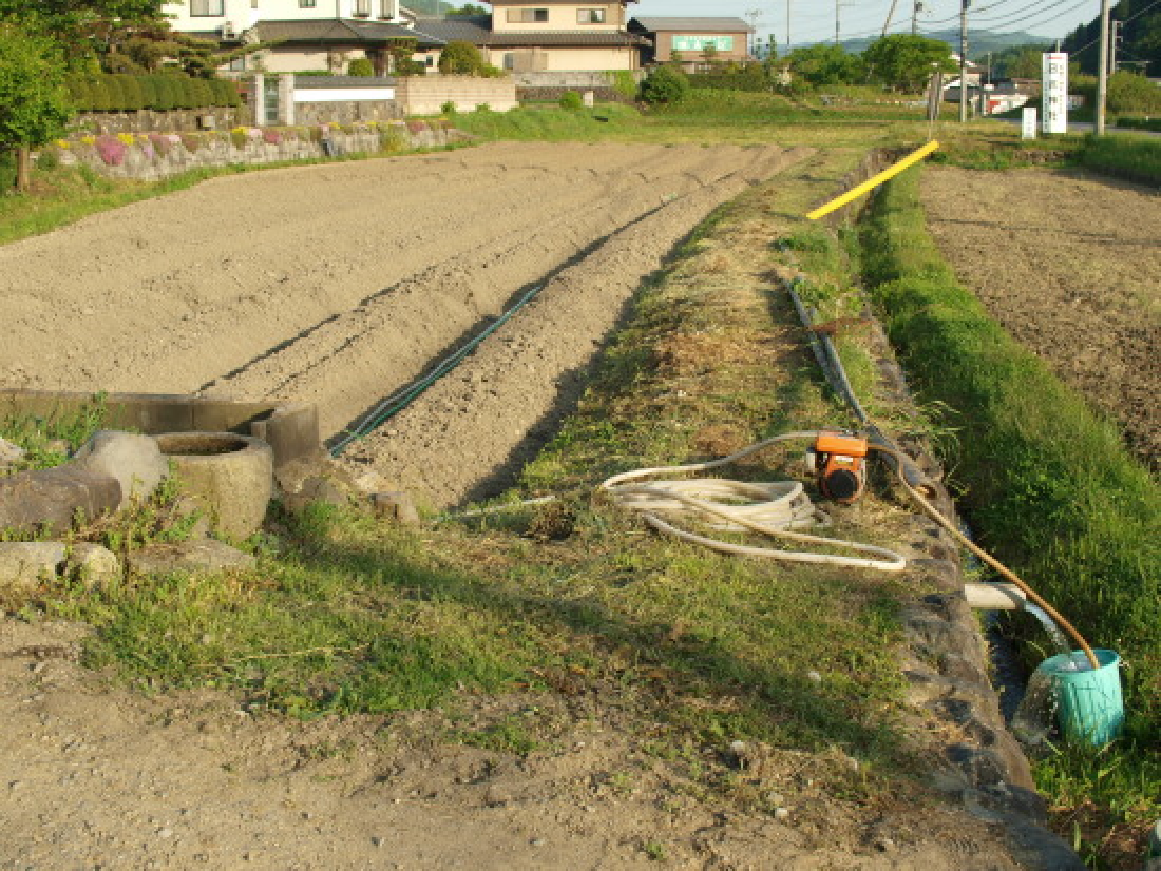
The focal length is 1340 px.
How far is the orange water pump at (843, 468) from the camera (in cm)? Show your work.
Edge pixels: (839, 432), (839, 504)
Actual size ≈ 31.4 cm
Size in pixels = 504 - 432 = 72 px
Depth = focal length × actual size / size in pixels = 1340 × 31.4 / 72 = 584.4 cm
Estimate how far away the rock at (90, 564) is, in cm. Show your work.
Edge pixels: (67, 564), (120, 564)
Actual size ≈ 18.7 cm
Size in pixels = 120 - 67 = 53 px
Depth = focal length × actual size / size in pixels = 1340 × 18.7 / 53 = 472.8 cm
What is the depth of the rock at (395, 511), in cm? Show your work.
Edge pixels: (371, 495), (419, 516)
Actual size ≈ 23.3 cm
Size in pixels = √((419 - 371)² + (516 - 495)²) = 52 px
Depth = focal length × actual size / size in pixels = 1340 × 23.3 / 52 = 600.4 cm
